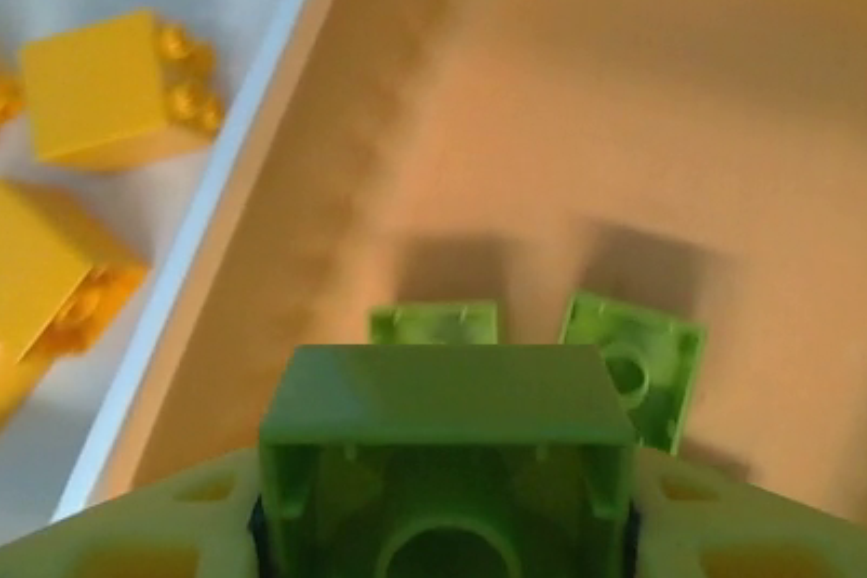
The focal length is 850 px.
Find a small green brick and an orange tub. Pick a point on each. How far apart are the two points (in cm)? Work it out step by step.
Small green brick: at (401, 323), depth ≈ 20.7 cm
Orange tub: at (718, 7), depth ≈ 22.2 cm
Gap in the image plane ≈ 11.5 cm
Depth gap = 22.2 - 20.7 = 1.5 cm
Straight-line distance = √(gap in the image plane² + depth gap²) = √(11.5² + 1.5²) = 11.6 cm
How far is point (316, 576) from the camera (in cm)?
7.5
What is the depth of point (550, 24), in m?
0.228
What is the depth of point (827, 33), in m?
0.217
